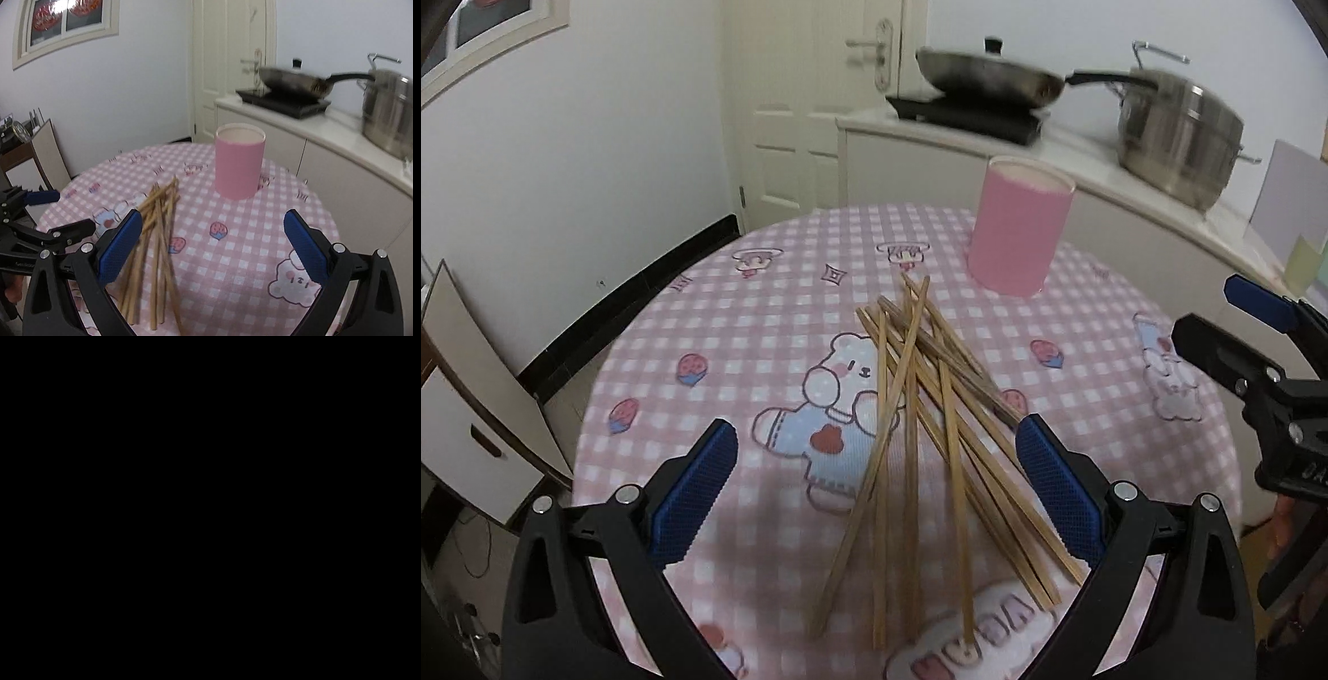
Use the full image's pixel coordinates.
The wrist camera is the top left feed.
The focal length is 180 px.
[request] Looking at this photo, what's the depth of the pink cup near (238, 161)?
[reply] ~0.259 m
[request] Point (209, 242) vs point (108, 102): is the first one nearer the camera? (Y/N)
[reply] Y
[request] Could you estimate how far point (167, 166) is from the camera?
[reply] ~0.400 m
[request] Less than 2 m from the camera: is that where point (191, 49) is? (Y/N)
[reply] Y
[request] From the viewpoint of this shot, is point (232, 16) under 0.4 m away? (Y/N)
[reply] N
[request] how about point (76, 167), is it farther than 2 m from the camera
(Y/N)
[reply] N
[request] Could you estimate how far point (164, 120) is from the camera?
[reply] ~1.720 m
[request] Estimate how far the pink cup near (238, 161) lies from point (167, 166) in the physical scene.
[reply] ~0.197 m
